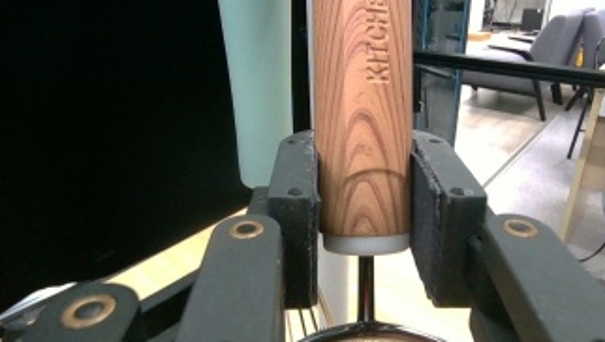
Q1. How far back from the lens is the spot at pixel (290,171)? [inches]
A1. 3.4

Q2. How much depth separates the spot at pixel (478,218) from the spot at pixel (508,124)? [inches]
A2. 111.3

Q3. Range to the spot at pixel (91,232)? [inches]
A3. 47.5

